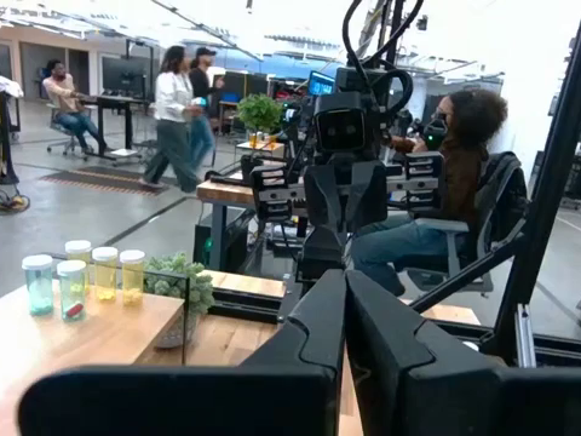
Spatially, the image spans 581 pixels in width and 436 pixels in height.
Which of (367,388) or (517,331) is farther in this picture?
(517,331)

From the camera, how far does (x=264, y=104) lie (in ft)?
6.315

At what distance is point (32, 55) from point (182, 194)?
261.1 centimetres

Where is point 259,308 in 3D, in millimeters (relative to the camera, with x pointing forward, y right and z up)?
(769, -59, -176)

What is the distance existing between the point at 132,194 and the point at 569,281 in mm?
4433

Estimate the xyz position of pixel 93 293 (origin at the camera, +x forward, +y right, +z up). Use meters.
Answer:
(0.492, -0.240, -0.093)

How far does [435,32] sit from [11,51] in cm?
509.8

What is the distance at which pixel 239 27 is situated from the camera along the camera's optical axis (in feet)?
15.894

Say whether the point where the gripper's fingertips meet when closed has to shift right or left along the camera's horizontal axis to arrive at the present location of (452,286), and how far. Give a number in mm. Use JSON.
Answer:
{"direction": "right", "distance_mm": 270}

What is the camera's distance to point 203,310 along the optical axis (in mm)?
631

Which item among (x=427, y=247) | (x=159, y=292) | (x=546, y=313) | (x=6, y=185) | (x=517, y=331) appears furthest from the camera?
(x=6, y=185)

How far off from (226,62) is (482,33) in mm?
3094

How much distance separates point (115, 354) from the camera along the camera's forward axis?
0.394 metres

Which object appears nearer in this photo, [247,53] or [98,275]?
[98,275]

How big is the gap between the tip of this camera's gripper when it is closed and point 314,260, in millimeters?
585

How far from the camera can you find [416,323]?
0.070m

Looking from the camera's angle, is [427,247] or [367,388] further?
[427,247]

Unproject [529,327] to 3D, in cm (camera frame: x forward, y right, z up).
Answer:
(65.7, 42.0, -19.3)

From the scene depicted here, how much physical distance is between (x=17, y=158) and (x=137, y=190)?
1919 millimetres

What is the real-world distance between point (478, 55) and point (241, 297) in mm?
4839

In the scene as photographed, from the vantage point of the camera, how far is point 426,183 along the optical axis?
36.6 centimetres

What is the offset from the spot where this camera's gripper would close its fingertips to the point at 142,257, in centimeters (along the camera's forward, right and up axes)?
(36.5, -19.1, -2.7)

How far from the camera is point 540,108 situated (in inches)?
166.70

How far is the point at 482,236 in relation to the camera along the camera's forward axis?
6.021 feet

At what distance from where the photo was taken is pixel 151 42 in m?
4.973

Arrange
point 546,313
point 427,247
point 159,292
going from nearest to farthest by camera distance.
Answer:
1. point 159,292
2. point 427,247
3. point 546,313

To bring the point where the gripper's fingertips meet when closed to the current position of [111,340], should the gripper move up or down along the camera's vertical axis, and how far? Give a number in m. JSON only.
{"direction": "down", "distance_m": 0.107}
